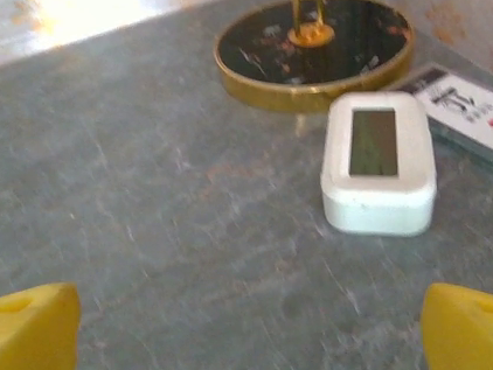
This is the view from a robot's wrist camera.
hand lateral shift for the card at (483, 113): Right by 138 mm
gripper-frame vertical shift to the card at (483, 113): Down by 34 mm
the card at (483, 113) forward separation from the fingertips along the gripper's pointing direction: 180 mm
